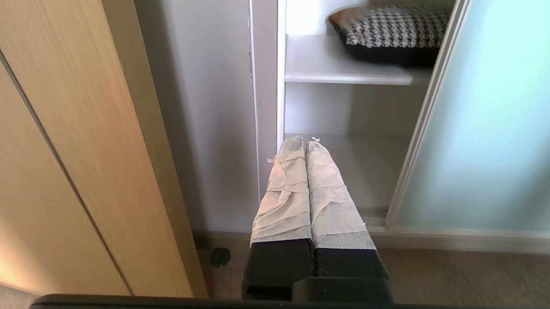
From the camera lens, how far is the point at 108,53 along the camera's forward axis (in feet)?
0.852

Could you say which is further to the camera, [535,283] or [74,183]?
[535,283]

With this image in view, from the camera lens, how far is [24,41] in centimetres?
28.0

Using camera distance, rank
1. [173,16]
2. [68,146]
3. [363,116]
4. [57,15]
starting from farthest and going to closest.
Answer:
[363,116], [173,16], [68,146], [57,15]

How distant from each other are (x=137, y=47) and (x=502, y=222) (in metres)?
1.043

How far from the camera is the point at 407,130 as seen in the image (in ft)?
4.199

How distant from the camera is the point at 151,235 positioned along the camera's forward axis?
16.83 inches

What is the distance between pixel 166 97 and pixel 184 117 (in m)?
0.058

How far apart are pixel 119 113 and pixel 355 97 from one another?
106.7 cm

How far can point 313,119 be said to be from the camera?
1289mm

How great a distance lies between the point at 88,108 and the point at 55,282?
1.782ft

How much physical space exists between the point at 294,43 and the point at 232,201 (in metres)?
0.571

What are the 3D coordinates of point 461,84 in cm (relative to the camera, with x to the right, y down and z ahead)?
(40.8, -15.8, 61.2)

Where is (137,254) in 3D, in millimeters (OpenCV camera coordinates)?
(-235, 167, 476)

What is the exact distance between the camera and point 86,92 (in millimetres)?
295

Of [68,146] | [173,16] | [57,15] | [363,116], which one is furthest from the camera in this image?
[363,116]

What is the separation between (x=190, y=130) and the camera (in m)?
0.661

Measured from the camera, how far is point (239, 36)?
0.544m

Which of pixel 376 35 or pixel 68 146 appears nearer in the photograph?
pixel 68 146

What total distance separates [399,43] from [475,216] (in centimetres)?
56.2

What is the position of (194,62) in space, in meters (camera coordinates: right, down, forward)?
(-0.164, -0.192, 0.572)

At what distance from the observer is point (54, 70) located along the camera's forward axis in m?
0.290

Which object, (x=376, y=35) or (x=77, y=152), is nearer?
(x=77, y=152)
